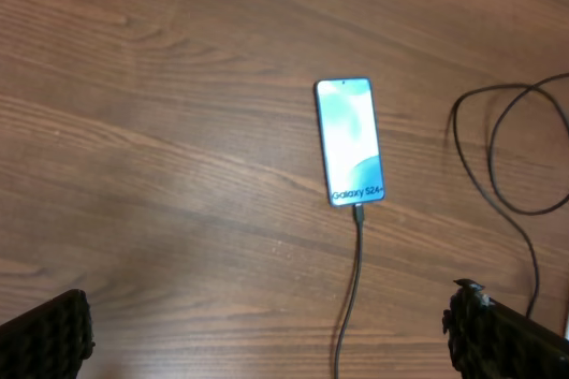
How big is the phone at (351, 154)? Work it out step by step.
Actual span: about 15.6 cm
Edges: (342, 78), (357, 203)
Apparent span = sqrt((357 - 342)^2 + (203 - 78)^2) = 126 px
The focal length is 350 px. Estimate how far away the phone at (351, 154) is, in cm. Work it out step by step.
Distance = focal length * actual span / apparent span = 350 * 15.6 / 126 = 43.3 cm
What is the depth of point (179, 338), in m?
0.388
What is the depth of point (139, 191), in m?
0.382
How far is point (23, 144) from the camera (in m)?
0.357
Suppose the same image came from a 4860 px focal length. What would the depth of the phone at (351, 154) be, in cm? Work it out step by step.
Distance = focal length * actual span / apparent span = 4860 * 15.6 / 126 = 601.7 cm
